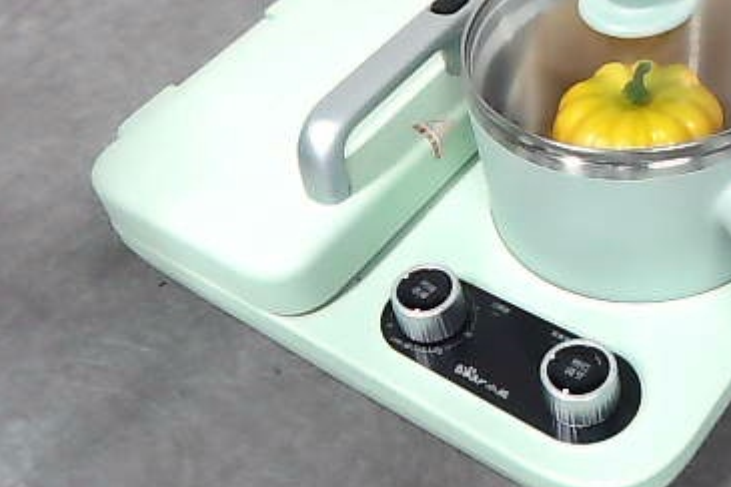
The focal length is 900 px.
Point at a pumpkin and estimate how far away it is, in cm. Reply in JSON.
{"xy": [639, 109], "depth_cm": 41.9}
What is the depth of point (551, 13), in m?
0.425
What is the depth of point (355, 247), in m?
0.439
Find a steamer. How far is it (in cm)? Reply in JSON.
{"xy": [631, 221], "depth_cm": 37.5}
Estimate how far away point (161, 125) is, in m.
0.491
